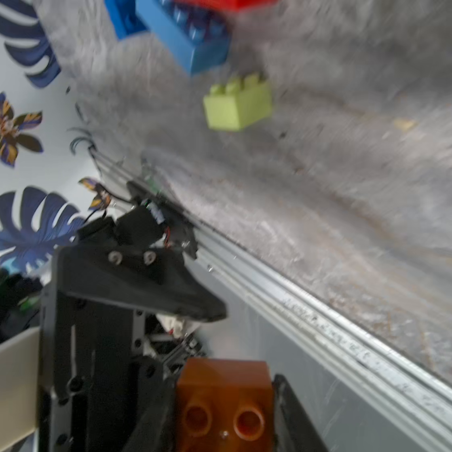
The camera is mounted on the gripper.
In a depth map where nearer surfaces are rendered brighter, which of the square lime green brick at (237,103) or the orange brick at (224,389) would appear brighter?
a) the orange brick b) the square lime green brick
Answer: a
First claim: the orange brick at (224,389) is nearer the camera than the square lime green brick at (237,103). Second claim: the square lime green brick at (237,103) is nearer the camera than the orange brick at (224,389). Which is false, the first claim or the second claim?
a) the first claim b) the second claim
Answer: b
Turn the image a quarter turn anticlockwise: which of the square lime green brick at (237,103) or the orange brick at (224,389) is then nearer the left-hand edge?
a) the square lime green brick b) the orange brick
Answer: a
